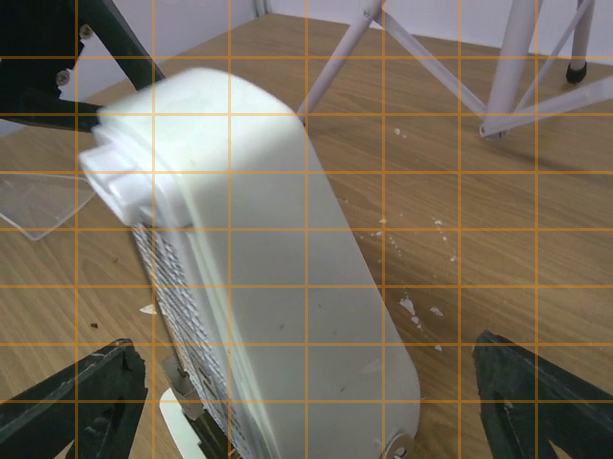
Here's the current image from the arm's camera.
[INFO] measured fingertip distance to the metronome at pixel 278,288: 3 cm
